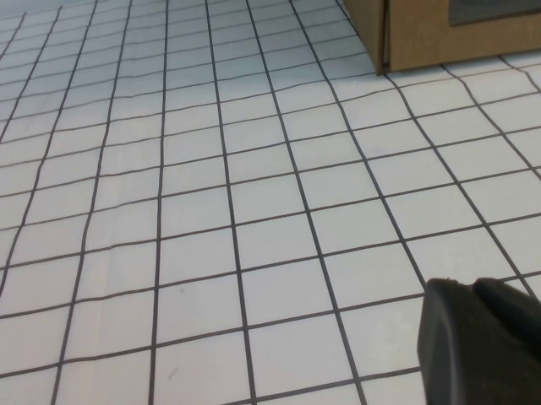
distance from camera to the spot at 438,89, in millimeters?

408 millimeters

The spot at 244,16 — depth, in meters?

0.576 meters

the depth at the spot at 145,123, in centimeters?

43.9 centimeters

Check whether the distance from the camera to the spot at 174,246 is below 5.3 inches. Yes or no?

no

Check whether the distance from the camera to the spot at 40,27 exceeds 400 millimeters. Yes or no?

yes

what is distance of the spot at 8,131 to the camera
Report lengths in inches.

18.3 inches

